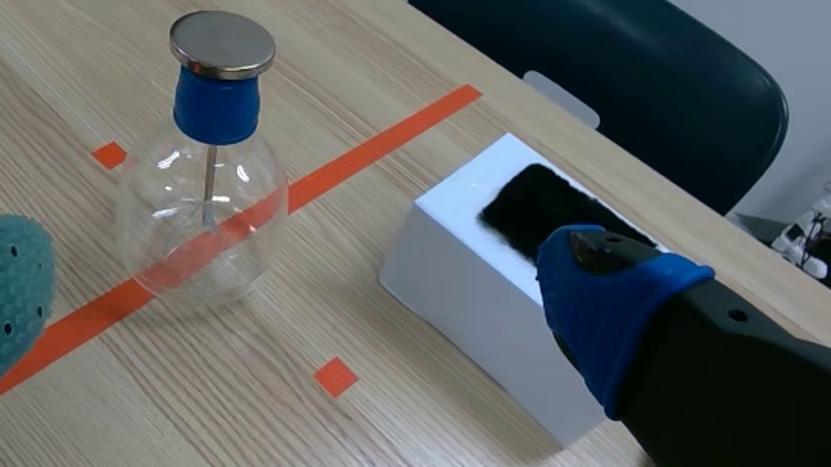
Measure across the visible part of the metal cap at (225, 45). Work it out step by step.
Actual size ≈ 4.6 cm
Endpoints: (170, 45), (274, 45)
Size in pixels = 274 - 170 = 104 px
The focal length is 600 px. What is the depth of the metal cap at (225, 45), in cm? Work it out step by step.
Depth = focal length · actual size / size in pixels = 600 · 4.6 / 104 = 26.5 cm
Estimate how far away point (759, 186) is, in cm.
165.0
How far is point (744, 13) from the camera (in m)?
1.25
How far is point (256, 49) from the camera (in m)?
0.27
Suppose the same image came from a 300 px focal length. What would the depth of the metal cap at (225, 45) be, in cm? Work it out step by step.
Depth = focal length · actual size / size in pixels = 300 · 4.6 / 104 = 13.3 cm
